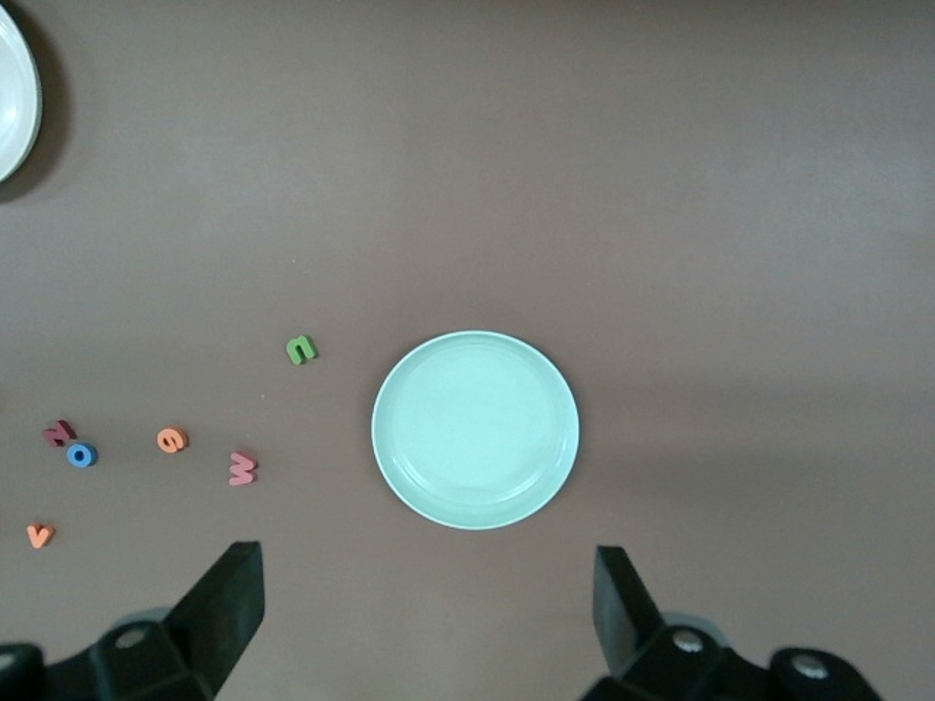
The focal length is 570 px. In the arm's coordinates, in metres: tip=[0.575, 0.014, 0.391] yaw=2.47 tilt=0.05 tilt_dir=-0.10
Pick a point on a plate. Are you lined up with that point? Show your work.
Plate: pixel (475, 412)
Going straight down, the gripper lands at: (473, 357)
Error right in the image ≈ 0.001 m
Error up in the image ≈ -0.056 m
Image right, in the arm's axes = (cos(yaw), sin(yaw)) = (cos(2.47), sin(2.47)) = (-0.783, 0.622)
Image up, in the arm's axes = (-sin(yaw), cos(yaw)) = (-0.622, -0.783)
Move = error right × image right + error up × image up = 0.001 × (-0.783, 0.622) + (-0.056) × (-0.622, -0.783) = (0.034, 0.044) m
Target = tip + move = (0.575, 0.014) + (0.034, 0.044) = (0.609, 0.058) m
Distance to move = √(0.034² + 0.044²) = 0.056 m
Lined up (within 0.02 m)? 0.056 ≥ 0.02, so no
